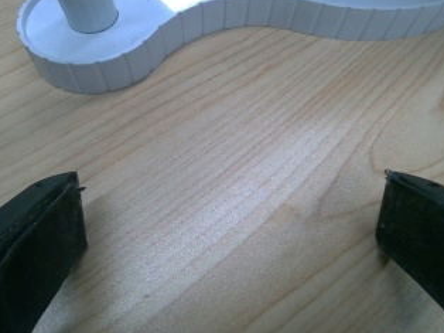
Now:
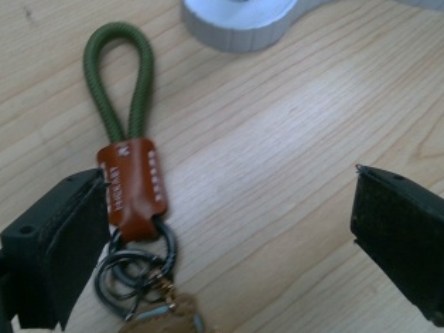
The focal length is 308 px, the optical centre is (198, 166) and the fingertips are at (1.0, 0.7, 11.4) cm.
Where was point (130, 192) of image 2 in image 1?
out of view
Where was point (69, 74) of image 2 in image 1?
out of view
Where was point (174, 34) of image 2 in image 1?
[20, 75]
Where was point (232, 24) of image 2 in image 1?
[74, 58]
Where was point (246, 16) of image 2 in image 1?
[95, 49]
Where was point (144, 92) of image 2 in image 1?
out of view
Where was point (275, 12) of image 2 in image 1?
[130, 43]
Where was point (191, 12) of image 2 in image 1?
[25, 46]
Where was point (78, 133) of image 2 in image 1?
out of view
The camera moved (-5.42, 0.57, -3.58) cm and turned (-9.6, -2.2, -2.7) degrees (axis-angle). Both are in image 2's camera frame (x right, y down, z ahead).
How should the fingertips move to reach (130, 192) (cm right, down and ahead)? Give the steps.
In image 1: out of view, so can't triangulate
Depth by eye ~ 11.9 cm
Right of the camera = (x - centre x) * depth / focal length = (130 - 198) * 11.9 / 308 = -2.6 cm
Down from the camera = (y - centre y) * depth / focal length = (192 - 166) * 11.9 / 308 = 1.0 cm
From the fingertips = (right, down, depth) - fingertips = (-2.6, 1.0, 11.9) - (1.0, 0.7, 11.4) = (-3.6, 0.3, 0.5) cm
Between the fingers? maybe
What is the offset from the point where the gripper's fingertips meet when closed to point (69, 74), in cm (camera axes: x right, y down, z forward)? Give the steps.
In image 1: out of view, so can't triangulate
Depth by eye ~ 15.0 cm
Right of the camera = (x - centre x) * depth / focal length = (69 - 198) * 15.0 / 308 = -6.3 cm
Down from the camera = (y - centre y) * depth / focal length = (74 - 166) * 15.0 / 308 = -4.5 cm
From the fingertips = (right, down, depth) - fingertips = (-6.3, -4.5, 15.0) - (1.0, 0.7, 11.4) = (-7.3, -5.2, 3.6) cm
Between the fingers? no
